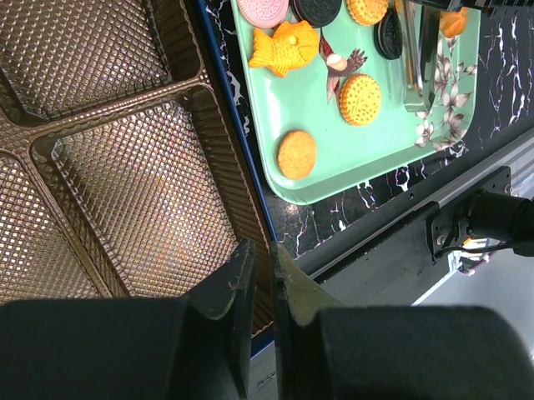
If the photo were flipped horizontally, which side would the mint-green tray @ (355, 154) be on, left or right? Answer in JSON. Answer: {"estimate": "left"}
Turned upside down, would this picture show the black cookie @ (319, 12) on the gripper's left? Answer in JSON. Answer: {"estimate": "yes"}
